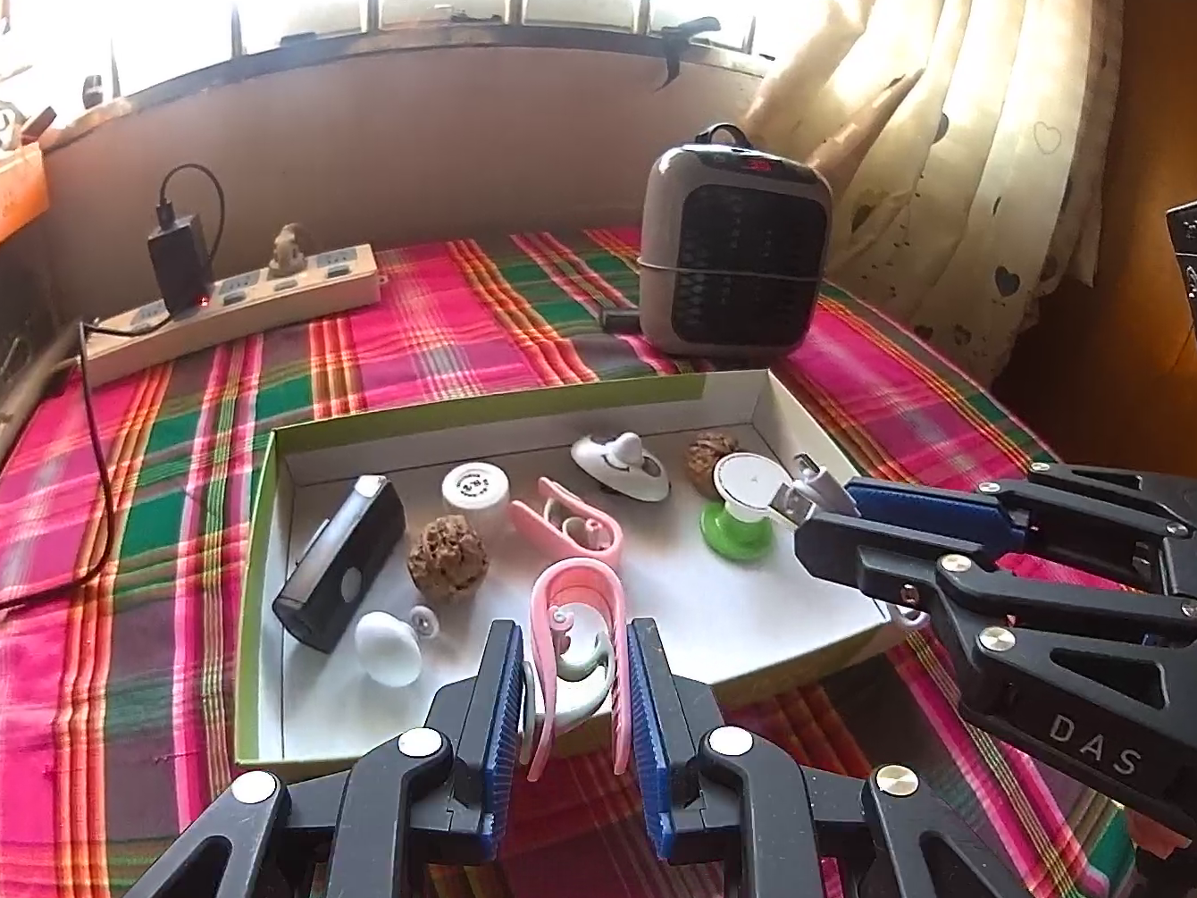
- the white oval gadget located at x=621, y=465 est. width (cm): 2.4
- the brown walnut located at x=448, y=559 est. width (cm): 2.9
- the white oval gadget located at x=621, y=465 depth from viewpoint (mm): 224
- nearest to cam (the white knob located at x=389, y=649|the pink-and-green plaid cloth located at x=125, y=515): white knob
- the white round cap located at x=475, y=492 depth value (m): 0.213
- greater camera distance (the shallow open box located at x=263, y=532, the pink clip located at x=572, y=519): pink clip
